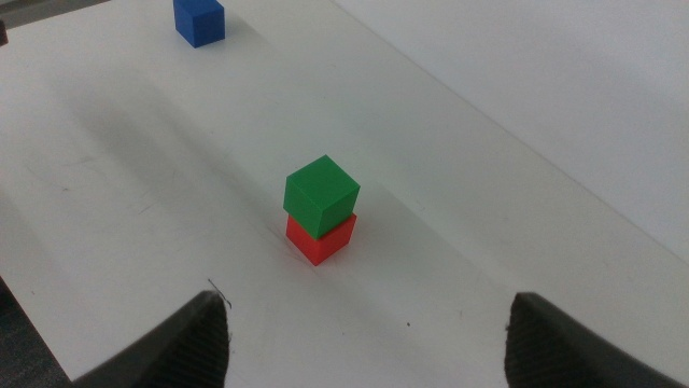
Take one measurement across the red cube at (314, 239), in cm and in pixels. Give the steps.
True size ~ 6.2 cm
Edges: (291, 240), (349, 238)
Size in the image = sqrt((349 - 291)**2 + (240 - 238)**2) = 58 px
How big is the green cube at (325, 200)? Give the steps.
True size ~ 6.8 cm
Edges: (296, 171), (344, 219)
Size in the image = sqrt((344 - 296)**2 + (219 - 171)**2) = 68 px
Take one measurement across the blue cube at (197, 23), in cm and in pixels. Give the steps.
True size ~ 6.7 cm
Edges: (176, 23), (224, 23)
Size in the image = 224 - 176 = 48 px
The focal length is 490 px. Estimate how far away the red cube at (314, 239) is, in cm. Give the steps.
Distance from the camera = focal length * true size / size in the image = 490 * 6.2 / 58 = 52.4 cm
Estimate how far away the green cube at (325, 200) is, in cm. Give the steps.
Distance from the camera = focal length * true size / size in the image = 490 * 6.8 / 68 = 49.0 cm
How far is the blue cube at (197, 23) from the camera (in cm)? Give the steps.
Distance from the camera = focal length * true size / size in the image = 490 * 6.7 / 48 = 68.4 cm
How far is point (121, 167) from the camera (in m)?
0.545
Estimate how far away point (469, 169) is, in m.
0.643
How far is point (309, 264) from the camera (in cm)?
51.1
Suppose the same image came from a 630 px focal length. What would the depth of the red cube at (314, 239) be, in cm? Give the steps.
Distance from the camera = focal length * true size / size in the image = 630 * 6.2 / 58 = 67.3 cm
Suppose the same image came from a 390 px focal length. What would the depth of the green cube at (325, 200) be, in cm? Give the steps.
Distance from the camera = focal length * true size / size in the image = 390 * 6.8 / 68 = 39.0 cm
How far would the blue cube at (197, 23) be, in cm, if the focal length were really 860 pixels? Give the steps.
Distance from the camera = focal length * true size / size in the image = 860 * 6.7 / 48 = 120.0 cm
